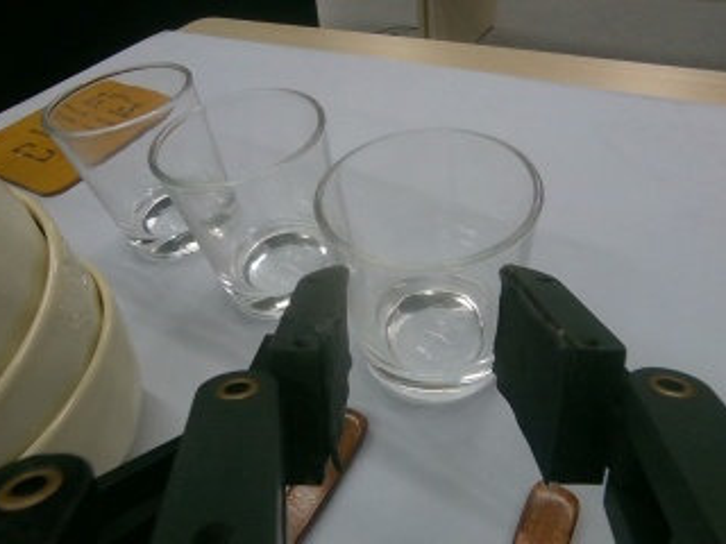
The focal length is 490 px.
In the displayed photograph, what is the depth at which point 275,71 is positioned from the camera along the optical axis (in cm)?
45.0

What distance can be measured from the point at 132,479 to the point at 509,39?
2.29 metres

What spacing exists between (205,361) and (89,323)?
7.8 centimetres

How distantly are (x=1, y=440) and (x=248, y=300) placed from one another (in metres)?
0.12

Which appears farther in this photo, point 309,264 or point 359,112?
point 359,112

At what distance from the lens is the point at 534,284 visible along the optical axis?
0.301ft

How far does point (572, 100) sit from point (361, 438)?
0.945 ft

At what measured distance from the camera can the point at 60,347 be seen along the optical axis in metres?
0.14

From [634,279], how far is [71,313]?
0.752 feet

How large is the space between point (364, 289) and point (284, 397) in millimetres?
77

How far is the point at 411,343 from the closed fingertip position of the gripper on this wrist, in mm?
59

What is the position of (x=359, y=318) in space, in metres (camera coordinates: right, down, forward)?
(-0.001, 0.016, 0.171)

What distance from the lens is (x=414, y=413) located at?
0.650ft

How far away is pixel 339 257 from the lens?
146mm

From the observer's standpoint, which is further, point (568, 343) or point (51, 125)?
point (51, 125)

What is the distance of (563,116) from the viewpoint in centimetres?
33.4

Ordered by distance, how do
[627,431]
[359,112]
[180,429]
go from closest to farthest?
[627,431] → [180,429] → [359,112]

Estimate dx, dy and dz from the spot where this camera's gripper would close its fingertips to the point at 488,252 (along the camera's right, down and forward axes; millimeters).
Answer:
(22, -12, 24)

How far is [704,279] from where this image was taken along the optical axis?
0.732 ft

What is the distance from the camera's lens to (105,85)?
270 mm

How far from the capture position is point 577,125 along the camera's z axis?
12.79 inches

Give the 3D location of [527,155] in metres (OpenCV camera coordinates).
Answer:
(0.104, -0.074, 0.309)

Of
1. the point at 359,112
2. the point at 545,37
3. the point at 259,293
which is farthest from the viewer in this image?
the point at 545,37

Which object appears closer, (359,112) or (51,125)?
(51,125)

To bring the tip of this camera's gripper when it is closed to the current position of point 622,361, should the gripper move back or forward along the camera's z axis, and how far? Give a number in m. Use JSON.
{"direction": "back", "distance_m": 0.042}

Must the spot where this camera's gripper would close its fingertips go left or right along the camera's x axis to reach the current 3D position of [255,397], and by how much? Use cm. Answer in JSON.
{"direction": "left", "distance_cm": 2.7}

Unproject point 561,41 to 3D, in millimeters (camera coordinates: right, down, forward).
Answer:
(801, -929, 1953)
